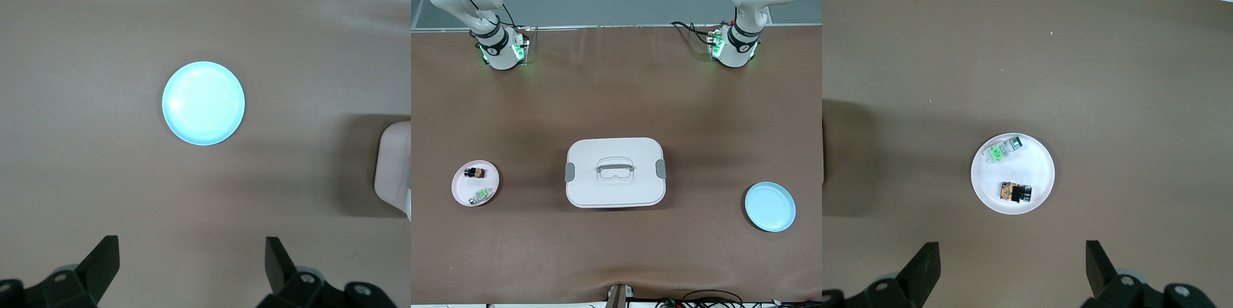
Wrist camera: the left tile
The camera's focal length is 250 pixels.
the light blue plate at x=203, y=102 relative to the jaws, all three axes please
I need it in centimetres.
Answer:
Right 0.1 cm, up 14.9 cm, forward 42.0 cm
